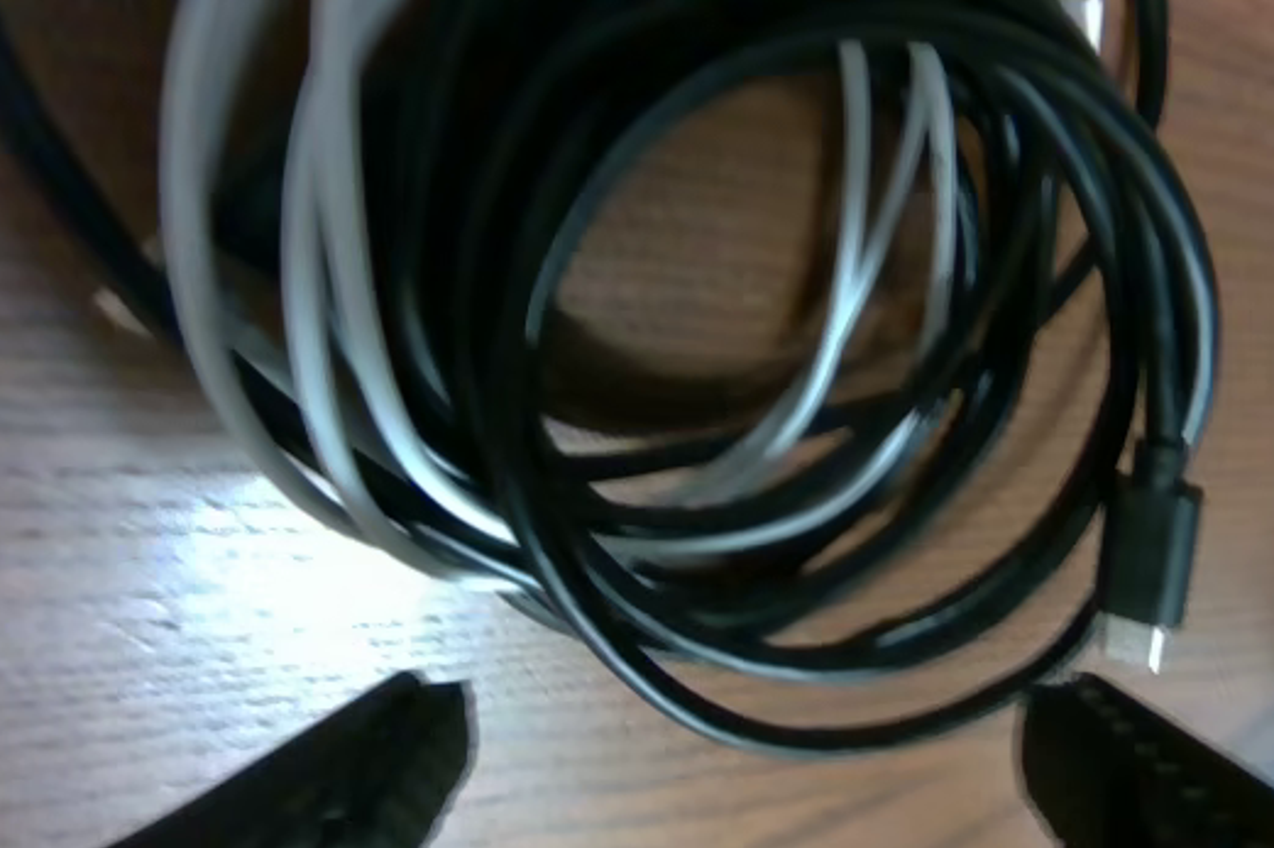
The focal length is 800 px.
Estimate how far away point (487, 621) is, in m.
0.131
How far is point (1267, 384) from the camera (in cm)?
19.2
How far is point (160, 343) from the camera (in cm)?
9.4
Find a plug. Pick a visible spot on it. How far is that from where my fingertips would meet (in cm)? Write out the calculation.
Where the fingertips would meet: pixel (741, 719), depth ~ 9.5 cm
Plug: pixel (1152, 502), depth ~ 10.7 cm
Forward = object depth - fingertip depth = 10.7 - 9.5 = 1.2 cm
Right of the fingertips ~ 5.6 cm
Down from the fingertips ~ -2.5 cm
Straight-line distance = sqrt(forward**2 + right**2 + down**2) = sqrt(1.2**2 + 5.6**2 + (-2.5)**2) = 6.2 cm
